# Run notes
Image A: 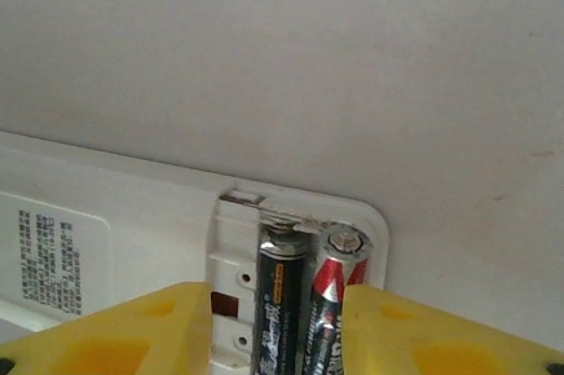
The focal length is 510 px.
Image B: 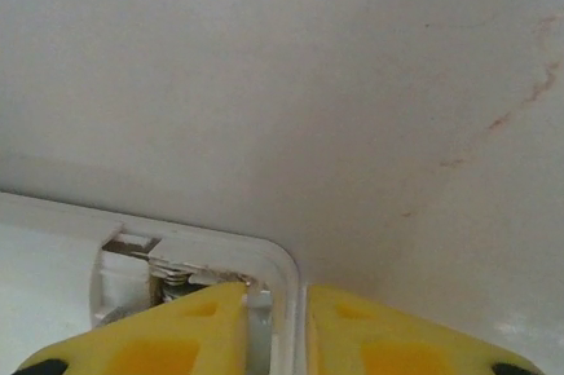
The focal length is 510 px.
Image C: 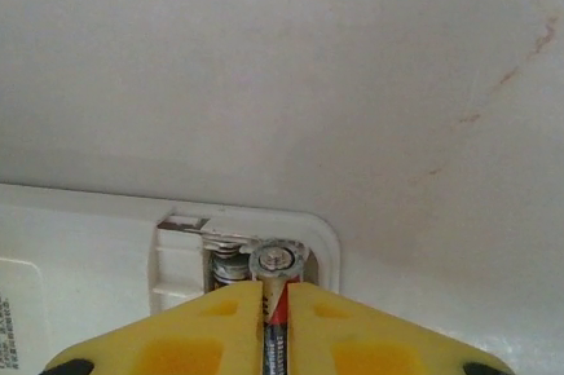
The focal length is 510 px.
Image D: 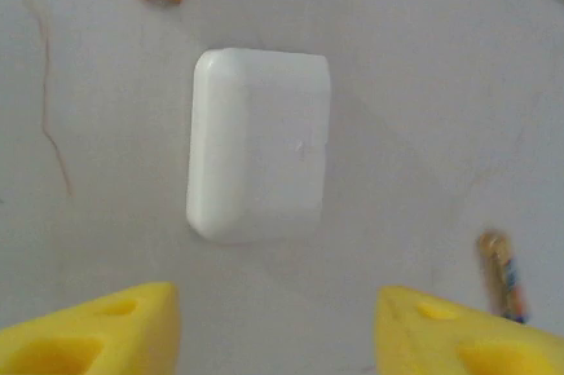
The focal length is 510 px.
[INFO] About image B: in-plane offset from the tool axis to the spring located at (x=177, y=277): 2 cm left, then 1 cm up
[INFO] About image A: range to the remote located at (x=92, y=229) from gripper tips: 5 cm
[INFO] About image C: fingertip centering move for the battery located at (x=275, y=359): 0 cm left, then 1 cm down
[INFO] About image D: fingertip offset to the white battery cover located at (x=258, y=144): 1 cm left, then 0 cm up, then 6 cm forward
